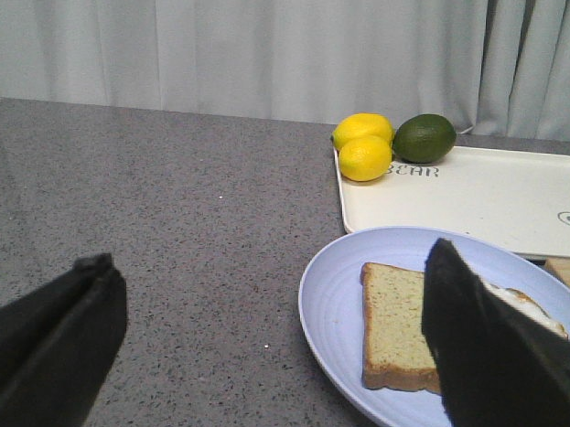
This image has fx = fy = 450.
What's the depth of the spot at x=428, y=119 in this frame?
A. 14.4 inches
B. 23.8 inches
B. 23.8 inches
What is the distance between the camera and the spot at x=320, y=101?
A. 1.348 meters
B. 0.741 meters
B. 0.741 meters
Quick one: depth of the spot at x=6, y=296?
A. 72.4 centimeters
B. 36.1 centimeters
B. 36.1 centimeters
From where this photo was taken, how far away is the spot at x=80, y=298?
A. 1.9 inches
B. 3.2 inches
B. 3.2 inches
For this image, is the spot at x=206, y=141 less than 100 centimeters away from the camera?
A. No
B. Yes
B. Yes
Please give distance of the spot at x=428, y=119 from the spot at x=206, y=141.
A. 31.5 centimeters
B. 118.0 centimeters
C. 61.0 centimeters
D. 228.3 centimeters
A. 31.5 centimeters
